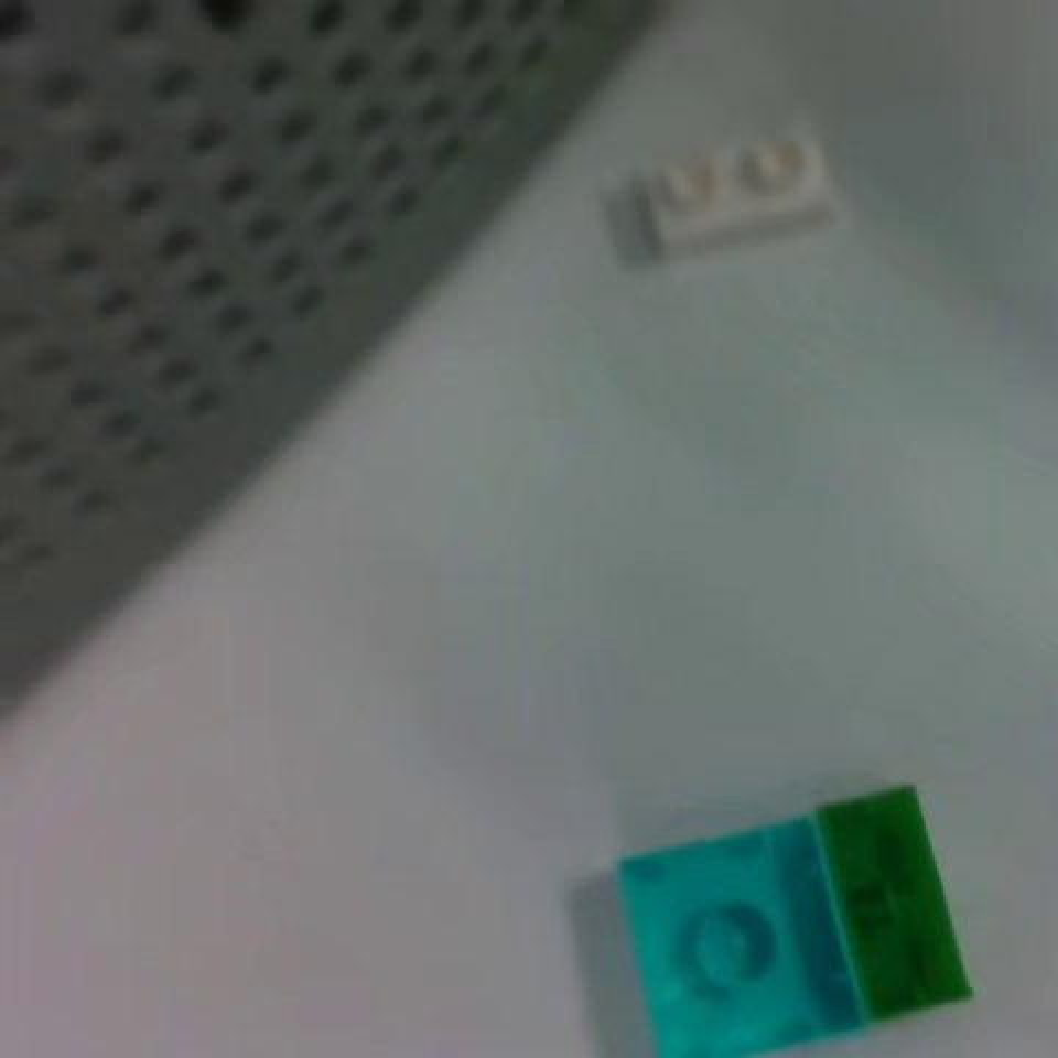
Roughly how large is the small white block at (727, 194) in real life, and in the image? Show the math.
Real size ≈ 3.2 cm
Edges: (650, 212), (826, 173)
Apparent size = √((826 - 650)² + (212 - 173)²) = 180 px
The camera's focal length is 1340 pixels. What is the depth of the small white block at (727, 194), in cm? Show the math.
Distance = focal length × real size / apparent size = 1340 × 3.2 / 180 = 23.8 cm
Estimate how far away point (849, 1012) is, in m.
0.196
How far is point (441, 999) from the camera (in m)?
0.206
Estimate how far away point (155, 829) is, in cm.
21.1
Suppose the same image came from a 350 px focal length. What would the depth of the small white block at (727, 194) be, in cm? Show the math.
Distance = focal length × real size / apparent size = 350 × 3.2 / 180 = 6.2 cm
